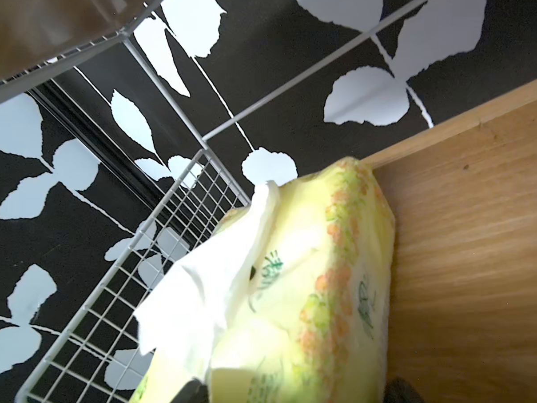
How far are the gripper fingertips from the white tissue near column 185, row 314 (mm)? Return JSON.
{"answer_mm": 52}
